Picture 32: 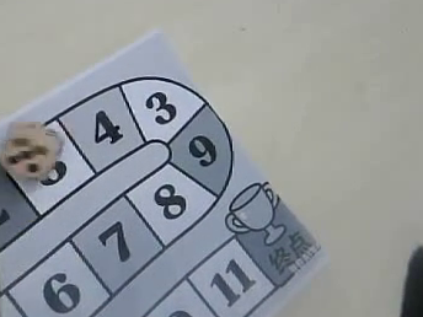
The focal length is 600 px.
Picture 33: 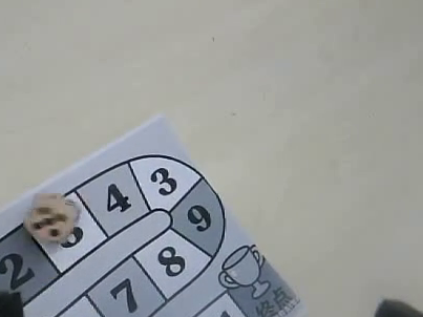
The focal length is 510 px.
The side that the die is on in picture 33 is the left.
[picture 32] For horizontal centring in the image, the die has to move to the right.
